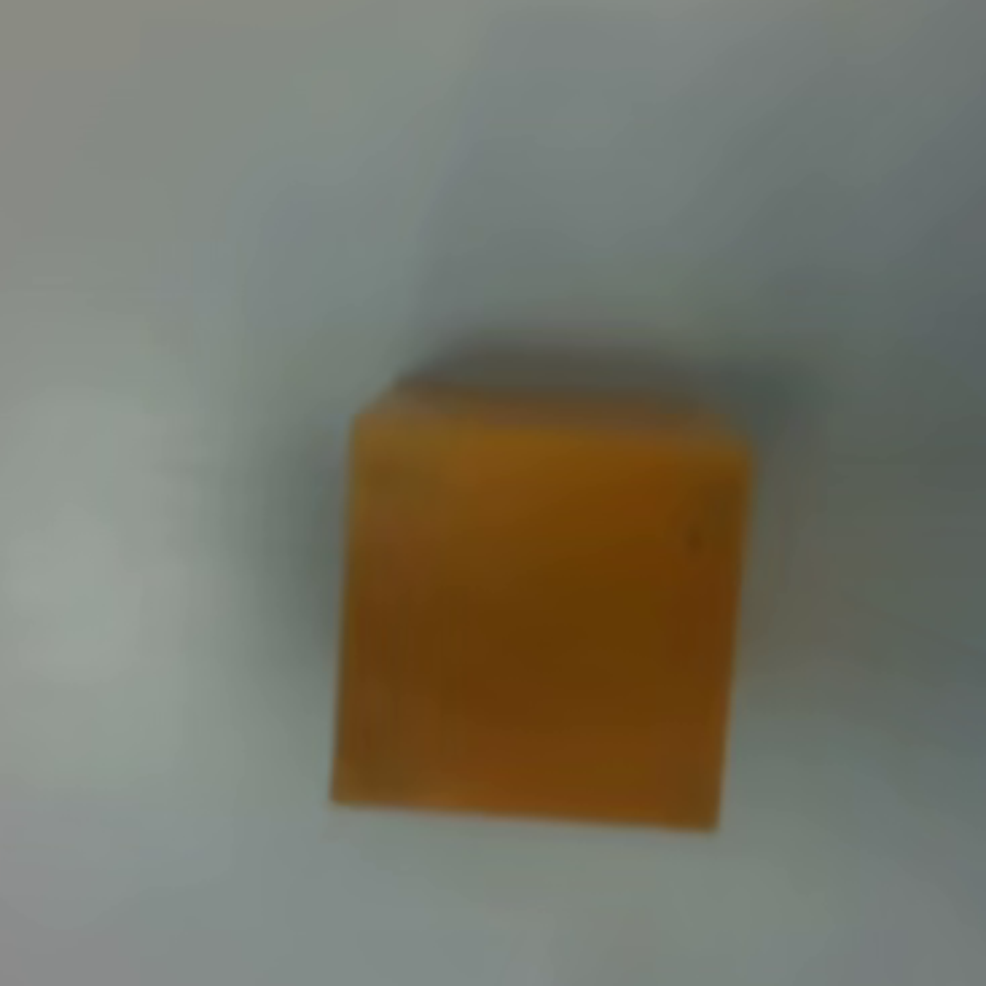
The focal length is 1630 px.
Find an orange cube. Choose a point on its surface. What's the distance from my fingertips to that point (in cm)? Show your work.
Where the fingertips would meet: pixel (523, 952), depth ≈ 12.0 cm
Orange cube: pixel (538, 608), depth ≈ 16.6 cm
Ahead = object depth − fingertip depth = 16.6 − 12.0 = 4.6 cm
Right of the fingertips ≈ 0.3 cm
Down from the fingertips ≈ -2.3 cm
Straight-line distance = √(ahead² + right² + down²) = √(4.6² + 0.3² + (-2.3)²) = 5.2 cm
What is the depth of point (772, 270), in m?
0.211
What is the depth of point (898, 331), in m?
0.211
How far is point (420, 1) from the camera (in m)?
0.208
